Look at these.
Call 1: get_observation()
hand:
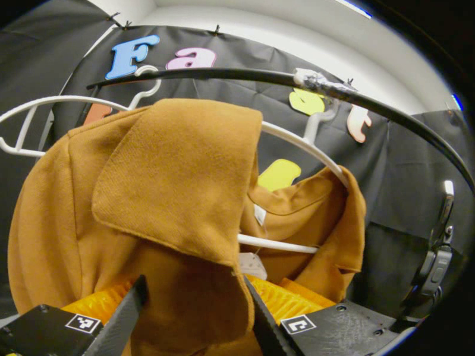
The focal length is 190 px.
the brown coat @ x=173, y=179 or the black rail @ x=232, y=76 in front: The brown coat
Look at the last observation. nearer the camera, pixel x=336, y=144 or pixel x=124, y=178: Pixel x=124, y=178
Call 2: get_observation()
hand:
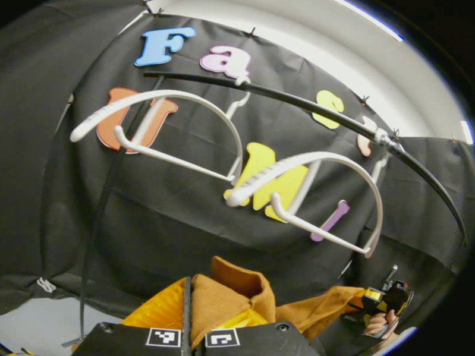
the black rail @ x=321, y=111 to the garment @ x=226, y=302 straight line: 27.1 cm
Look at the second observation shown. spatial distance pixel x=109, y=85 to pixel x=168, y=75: 50.1 cm
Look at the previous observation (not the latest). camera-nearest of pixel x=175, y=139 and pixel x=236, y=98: Pixel x=175, y=139
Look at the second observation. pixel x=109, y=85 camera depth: 55.8 cm
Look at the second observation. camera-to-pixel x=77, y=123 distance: 52.6 cm
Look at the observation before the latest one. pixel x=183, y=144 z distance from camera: 8.8 cm
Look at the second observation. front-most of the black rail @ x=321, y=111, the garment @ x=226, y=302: The garment
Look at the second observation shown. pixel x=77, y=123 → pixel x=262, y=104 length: 75.9 cm
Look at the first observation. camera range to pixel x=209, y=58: 69.3 cm
